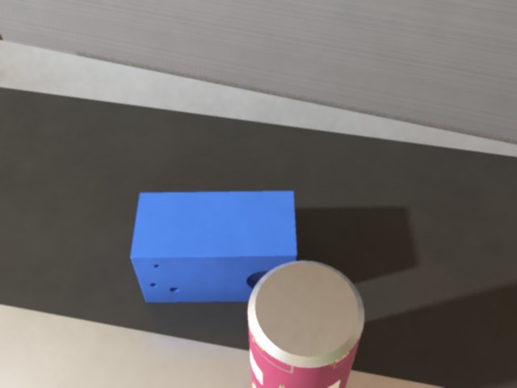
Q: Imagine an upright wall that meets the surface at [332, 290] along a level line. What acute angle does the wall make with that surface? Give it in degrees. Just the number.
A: 90
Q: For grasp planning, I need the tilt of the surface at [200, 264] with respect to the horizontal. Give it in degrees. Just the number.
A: 90
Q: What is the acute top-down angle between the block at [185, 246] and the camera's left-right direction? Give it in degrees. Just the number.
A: 0
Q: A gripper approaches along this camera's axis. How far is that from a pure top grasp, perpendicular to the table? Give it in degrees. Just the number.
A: 38
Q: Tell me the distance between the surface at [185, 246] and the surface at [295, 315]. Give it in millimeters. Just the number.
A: 121
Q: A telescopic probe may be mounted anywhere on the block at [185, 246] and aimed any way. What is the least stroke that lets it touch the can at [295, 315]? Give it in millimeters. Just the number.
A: 34
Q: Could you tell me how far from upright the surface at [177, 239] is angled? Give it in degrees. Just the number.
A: 90
